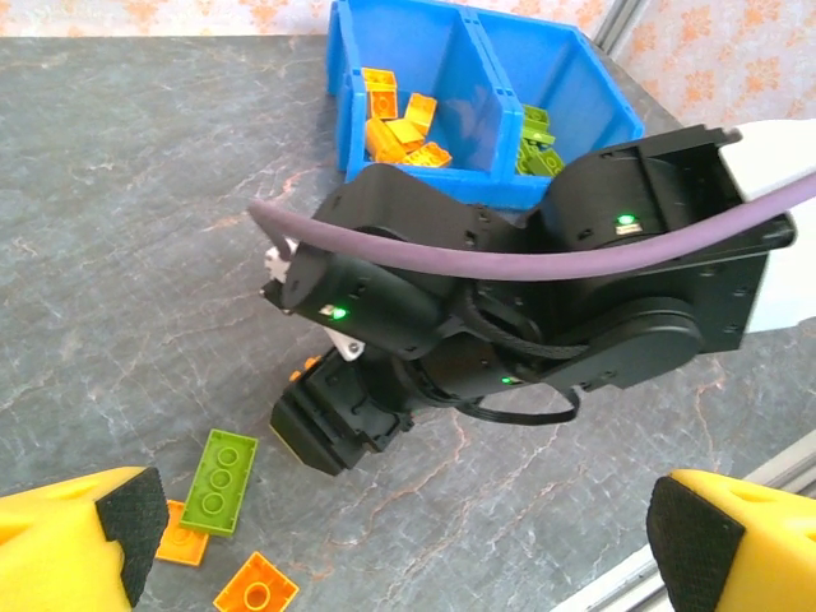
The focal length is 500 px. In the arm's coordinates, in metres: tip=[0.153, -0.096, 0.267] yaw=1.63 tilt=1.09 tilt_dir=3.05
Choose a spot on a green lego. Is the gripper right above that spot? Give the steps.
Green lego: at (219, 481)
Spot straight below the gripper: (296, 609)
Offset right in the image ≈ -0.058 m
Offset up in the image ≈ 0.069 m
Image right, in the arm's axes = (cos(yaw), sin(yaw)) = (cos(1.63), sin(1.63)) = (-0.059, 0.998)
Image up, in the arm's axes = (-sin(yaw), cos(yaw)) = (-0.998, -0.059)
Move = offset right · image right + offset up · image up = -0.058 · (-0.059, 0.998) + 0.069 · (-0.998, -0.059) = (-0.065, -0.062) m
Target = tip + move = (0.153, -0.096) + (-0.065, -0.062) = (0.088, -0.158) m
Length of the move = √((-0.065)² + (-0.062)²) = 0.090 m
Lined up (within 0.02 m)? 0.090 ≥ 0.02, so no
